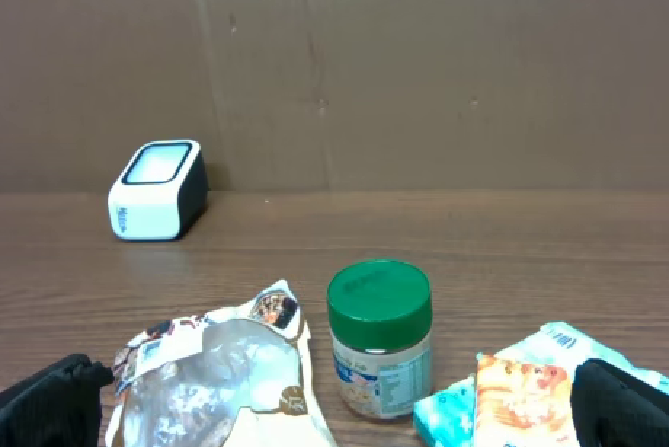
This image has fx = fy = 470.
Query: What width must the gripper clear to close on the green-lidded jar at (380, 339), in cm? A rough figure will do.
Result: 6 cm
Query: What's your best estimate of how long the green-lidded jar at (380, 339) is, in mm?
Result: 102 mm
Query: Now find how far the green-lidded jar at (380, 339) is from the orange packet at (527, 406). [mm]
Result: 85 mm
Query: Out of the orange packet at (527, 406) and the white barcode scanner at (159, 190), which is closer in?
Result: the orange packet
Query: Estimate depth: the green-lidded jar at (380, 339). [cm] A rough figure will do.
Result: 28 cm
